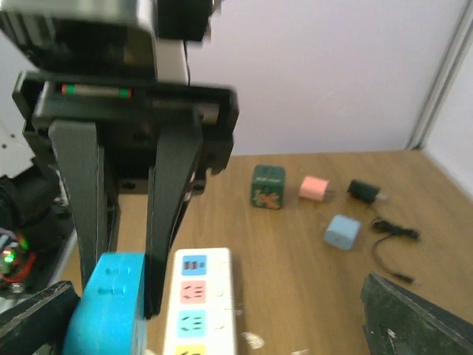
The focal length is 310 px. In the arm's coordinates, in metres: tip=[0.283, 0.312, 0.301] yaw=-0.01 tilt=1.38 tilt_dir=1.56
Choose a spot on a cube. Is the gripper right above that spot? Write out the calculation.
Cube: pixel (268, 178)
Going straight down, the gripper lands: below the image
Error right in the image ≈ 0.082 m
Error up in the image ≈ 0.378 m
Image right, in the arm's axes = (cos(yaw), sin(yaw)) = (cos(-0.01), sin(-0.01)) = (1.000, -0.010)
Image up, in the arm's axes = (-sin(yaw), cos(yaw)) = (0.010, 1.000)
Move = error right · image right + error up · image up = 0.082 · (1.000, -0.010) + 0.378 · (0.010, 1.000) = (0.086, 0.377) m
Target = tip + move = (0.283, 0.312) + (0.086, 0.377) = (0.369, 0.689) m
Distance to move = √(0.086² + 0.377²) = 0.387 m
Lined up (within 0.02 m)? 0.387 ≥ 0.02, so no
